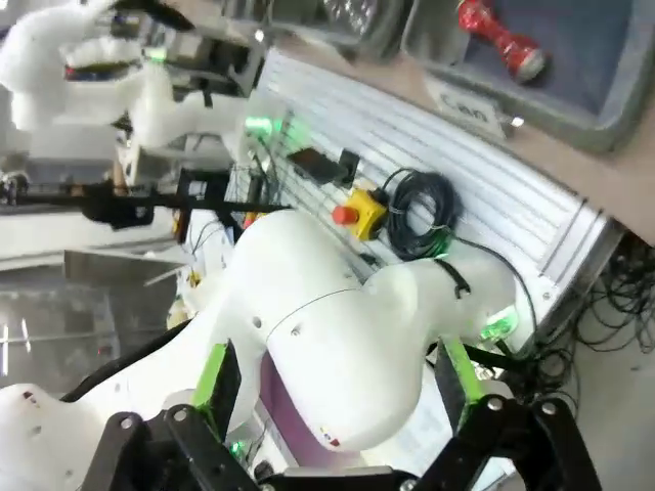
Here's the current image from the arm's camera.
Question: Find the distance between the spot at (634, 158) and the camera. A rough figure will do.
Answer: Around 11 inches.

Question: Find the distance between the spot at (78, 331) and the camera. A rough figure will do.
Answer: Around 105 inches.

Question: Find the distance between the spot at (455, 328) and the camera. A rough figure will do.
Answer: Around 16 inches.

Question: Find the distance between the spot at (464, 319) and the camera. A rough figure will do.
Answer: Around 17 inches.

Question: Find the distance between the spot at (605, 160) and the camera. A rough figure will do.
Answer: Around 12 inches.

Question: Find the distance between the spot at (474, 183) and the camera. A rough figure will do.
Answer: Around 23 inches.

